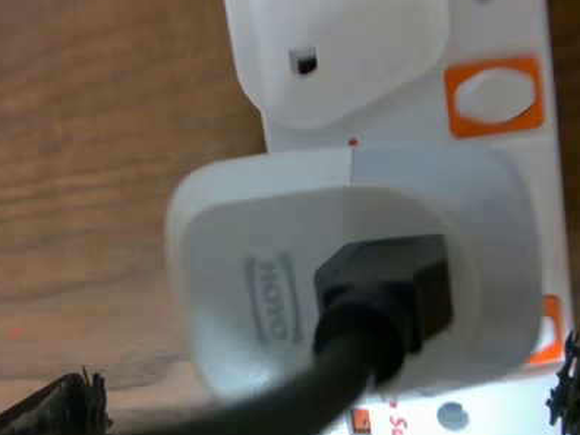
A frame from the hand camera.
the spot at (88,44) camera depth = 15.3 centimeters
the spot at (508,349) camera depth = 7.6 centimeters
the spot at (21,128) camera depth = 16.4 centimeters
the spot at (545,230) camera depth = 10.5 centimeters
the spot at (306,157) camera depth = 8.3 centimeters
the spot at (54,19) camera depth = 15.5 centimeters
